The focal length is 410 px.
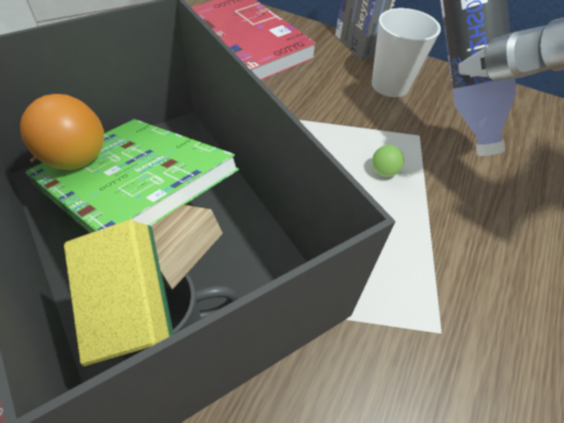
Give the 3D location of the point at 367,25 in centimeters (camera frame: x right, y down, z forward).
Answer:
(14.1, -30.5, 67.8)

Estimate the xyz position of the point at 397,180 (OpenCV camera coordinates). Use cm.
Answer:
(15.6, -4.2, 55.6)

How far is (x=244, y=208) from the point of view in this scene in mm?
509

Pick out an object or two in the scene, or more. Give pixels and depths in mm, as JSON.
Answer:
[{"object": "bottle", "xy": [478, 91], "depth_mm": 451}, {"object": "ball", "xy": [388, 160], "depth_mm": 527}, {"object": "book", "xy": [134, 177], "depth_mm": 401}]

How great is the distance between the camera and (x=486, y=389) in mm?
396

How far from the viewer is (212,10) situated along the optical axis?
748 mm

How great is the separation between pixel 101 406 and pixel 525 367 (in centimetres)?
39.0

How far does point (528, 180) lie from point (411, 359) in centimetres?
32.7

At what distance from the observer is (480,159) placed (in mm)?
591

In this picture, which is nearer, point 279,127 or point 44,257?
point 279,127

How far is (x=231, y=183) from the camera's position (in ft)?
1.746

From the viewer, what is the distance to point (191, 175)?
38.2 centimetres

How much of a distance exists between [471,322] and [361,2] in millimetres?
519

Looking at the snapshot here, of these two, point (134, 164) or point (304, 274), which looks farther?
point (134, 164)

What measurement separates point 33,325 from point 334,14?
2.665ft

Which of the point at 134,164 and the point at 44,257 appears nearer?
the point at 134,164

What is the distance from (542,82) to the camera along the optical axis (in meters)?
0.779

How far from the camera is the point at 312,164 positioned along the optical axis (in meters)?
0.363
